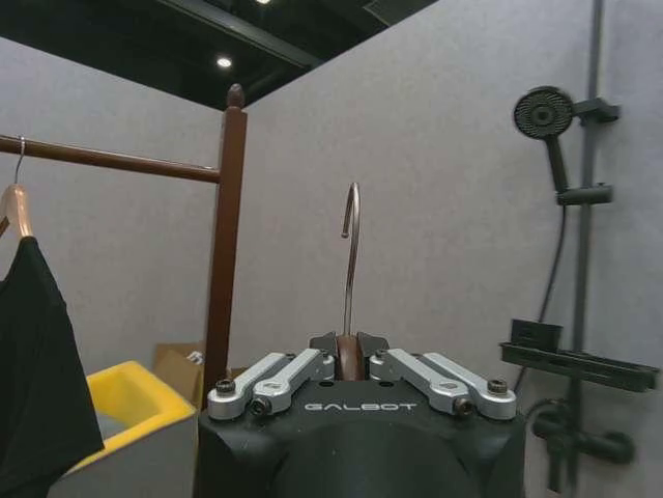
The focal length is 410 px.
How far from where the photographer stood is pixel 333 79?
1.783 m

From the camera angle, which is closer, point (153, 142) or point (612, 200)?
point (612, 200)

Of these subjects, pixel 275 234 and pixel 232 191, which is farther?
pixel 275 234

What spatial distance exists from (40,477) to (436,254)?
3.561ft

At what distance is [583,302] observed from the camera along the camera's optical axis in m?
0.882

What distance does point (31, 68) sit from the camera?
1815 millimetres

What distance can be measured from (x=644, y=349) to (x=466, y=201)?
0.560m

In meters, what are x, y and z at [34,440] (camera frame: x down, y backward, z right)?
(0.184, -0.394, -0.286)

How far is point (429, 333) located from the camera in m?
1.251

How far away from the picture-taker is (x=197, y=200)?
231.2 centimetres

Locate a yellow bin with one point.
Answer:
[136,406]

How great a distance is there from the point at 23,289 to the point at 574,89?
1.175 metres

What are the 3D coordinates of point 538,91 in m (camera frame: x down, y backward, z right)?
(-0.326, -0.824, 0.429)

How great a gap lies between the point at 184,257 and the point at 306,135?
0.914 metres

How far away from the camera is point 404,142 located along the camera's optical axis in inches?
55.60

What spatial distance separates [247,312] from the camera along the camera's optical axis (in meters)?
2.153

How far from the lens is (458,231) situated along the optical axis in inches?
47.61

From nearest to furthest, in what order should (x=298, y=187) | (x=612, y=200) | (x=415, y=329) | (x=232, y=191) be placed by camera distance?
1. (x=232, y=191)
2. (x=612, y=200)
3. (x=415, y=329)
4. (x=298, y=187)
